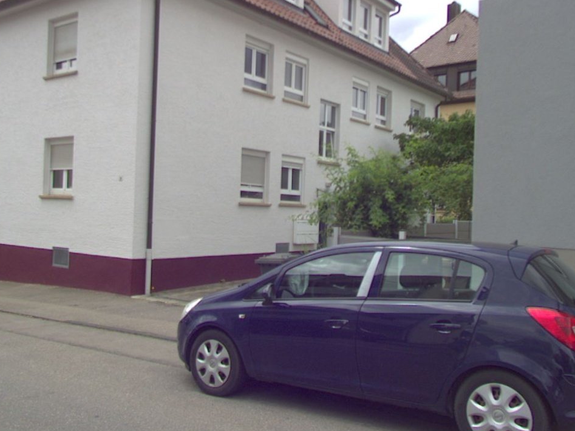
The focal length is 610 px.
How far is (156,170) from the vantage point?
1308 centimetres

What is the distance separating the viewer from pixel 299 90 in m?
17.8

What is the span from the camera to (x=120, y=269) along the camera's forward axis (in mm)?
12773

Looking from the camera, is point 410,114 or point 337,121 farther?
point 410,114

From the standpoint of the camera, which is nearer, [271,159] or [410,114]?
[271,159]

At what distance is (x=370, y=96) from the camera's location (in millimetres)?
21208

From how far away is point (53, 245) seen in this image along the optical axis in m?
14.2

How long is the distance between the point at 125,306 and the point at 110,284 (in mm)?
1604

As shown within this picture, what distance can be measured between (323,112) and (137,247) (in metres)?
8.52

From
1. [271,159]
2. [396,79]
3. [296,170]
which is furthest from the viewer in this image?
[396,79]

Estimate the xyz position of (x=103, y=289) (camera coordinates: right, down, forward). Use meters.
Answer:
(-4.06, 1.60, 13.08)

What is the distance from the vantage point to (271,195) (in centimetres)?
1665

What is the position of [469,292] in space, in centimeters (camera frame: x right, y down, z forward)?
(124, 51, 428)

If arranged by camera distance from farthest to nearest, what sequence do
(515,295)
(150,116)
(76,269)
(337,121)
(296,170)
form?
(337,121) → (296,170) → (76,269) → (150,116) → (515,295)

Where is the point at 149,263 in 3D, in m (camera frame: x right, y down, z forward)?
(-2.98, 1.01, 12.80)

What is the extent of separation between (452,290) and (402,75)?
734 inches

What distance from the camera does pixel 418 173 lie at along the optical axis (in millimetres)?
10417

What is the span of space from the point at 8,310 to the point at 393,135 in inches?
608

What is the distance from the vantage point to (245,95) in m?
15.6

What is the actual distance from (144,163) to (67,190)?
278 centimetres

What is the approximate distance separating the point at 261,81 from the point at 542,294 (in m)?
13.1

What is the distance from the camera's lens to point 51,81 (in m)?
14.3

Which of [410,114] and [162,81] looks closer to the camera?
[162,81]
